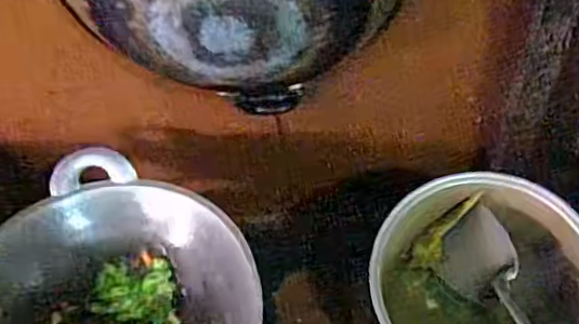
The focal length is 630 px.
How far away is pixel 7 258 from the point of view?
0.77 metres

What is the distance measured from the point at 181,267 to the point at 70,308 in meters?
0.15

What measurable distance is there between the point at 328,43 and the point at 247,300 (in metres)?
0.30

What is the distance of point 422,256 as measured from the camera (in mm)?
714

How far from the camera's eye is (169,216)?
74.2 cm

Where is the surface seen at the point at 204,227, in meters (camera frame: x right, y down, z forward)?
(-0.097, 0.076, 0.735)

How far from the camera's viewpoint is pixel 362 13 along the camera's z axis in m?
0.60

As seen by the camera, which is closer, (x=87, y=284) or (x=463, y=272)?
(x=463, y=272)

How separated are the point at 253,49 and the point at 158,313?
375mm

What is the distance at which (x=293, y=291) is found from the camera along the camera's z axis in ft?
2.67

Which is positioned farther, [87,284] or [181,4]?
[87,284]

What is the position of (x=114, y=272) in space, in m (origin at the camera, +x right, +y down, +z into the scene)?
(-0.218, 0.139, 0.809)

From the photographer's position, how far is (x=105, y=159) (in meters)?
0.80

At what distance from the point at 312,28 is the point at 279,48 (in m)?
0.04

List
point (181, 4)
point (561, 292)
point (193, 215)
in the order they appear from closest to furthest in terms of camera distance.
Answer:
point (181, 4)
point (561, 292)
point (193, 215)

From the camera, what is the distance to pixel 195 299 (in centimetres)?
74.3

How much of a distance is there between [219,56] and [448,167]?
0.47 meters

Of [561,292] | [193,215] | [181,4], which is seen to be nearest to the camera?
[181,4]

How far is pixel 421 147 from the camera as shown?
3.049 feet

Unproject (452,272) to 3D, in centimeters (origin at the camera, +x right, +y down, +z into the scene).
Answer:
(18.6, 12.6, 69.6)

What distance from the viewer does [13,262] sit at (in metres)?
0.78

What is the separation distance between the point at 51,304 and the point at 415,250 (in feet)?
1.44
